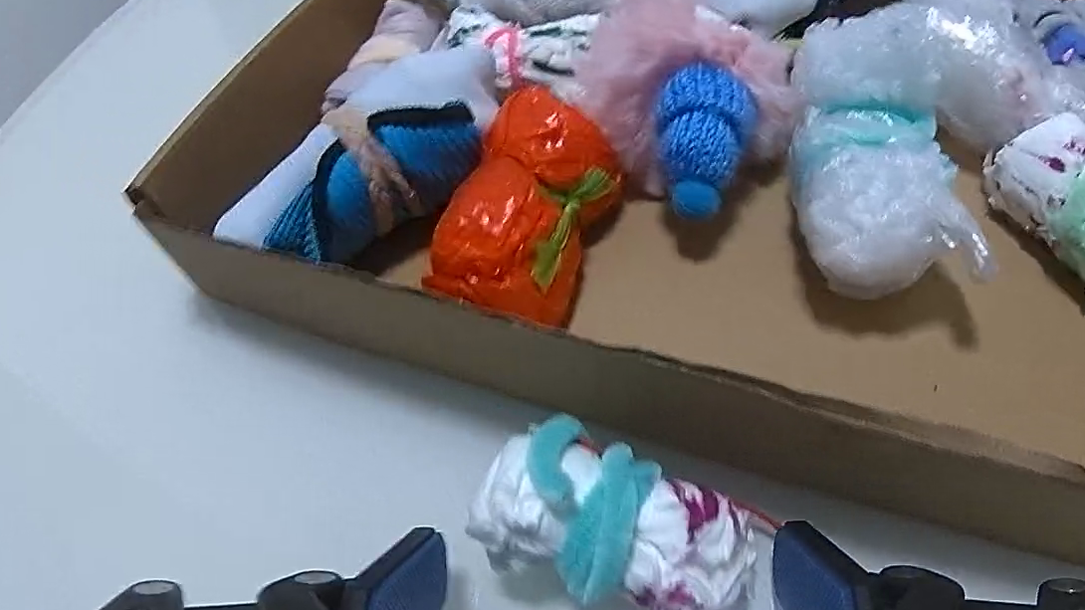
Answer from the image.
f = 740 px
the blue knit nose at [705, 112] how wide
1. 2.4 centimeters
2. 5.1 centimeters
1
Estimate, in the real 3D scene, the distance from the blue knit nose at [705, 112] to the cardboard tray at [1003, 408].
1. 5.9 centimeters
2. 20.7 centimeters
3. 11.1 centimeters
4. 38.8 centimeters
3
